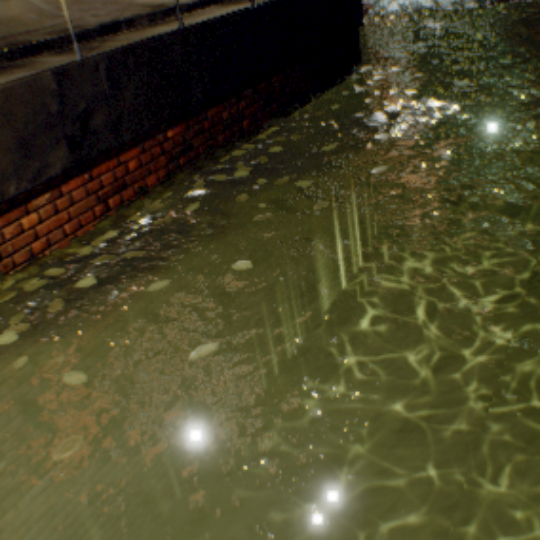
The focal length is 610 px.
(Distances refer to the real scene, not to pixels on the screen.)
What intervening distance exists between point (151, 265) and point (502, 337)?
5.74 m

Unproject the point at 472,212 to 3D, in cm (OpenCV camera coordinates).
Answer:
(429, -124, 1249)

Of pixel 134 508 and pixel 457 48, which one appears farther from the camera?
pixel 457 48

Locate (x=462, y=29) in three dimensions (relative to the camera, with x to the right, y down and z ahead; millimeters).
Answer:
(4137, -5133, 12512)

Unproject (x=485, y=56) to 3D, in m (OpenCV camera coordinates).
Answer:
(4.64, -4.58, 12.54)

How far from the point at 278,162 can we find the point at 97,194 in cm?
281

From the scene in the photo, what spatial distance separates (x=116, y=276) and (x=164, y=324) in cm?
80

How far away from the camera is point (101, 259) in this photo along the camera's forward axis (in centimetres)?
433

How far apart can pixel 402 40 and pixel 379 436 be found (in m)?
9.24

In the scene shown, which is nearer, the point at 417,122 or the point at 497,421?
the point at 497,421

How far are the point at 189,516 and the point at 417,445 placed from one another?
2.85 metres

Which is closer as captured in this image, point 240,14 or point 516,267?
point 240,14

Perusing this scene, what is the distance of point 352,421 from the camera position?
24.8ft

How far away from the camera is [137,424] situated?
18.5 ft

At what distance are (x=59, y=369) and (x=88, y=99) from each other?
6.72 ft

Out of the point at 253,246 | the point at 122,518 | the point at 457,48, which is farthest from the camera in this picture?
the point at 457,48

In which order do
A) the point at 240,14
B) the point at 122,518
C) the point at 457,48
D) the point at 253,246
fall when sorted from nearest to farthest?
1. the point at 122,518
2. the point at 240,14
3. the point at 253,246
4. the point at 457,48

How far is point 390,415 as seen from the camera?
7709 millimetres

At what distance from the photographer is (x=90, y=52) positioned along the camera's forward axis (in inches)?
192

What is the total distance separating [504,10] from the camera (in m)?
11.8

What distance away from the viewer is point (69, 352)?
484 centimetres

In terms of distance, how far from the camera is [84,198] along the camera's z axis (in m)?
4.77

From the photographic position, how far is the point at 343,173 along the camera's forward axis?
8.77m
